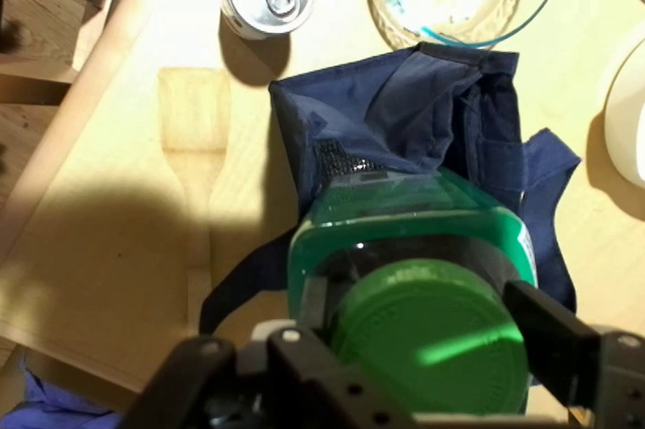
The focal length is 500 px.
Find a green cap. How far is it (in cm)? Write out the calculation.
Pixel: (427, 331)
Opposite edges: (333, 332), (522, 339)
Apparent size = √((522 − 333)² + (339 − 332)²) = 189 px
True size ≈ 5.1 cm
Distance from the camera = focal length × true size ÷ apparent size = 500 × 5.1 ÷ 189 = 13.5 cm
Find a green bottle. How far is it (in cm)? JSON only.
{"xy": [415, 241], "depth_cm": 16.6}
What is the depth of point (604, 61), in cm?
53.0
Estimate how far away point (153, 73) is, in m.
0.440
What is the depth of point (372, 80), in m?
0.458
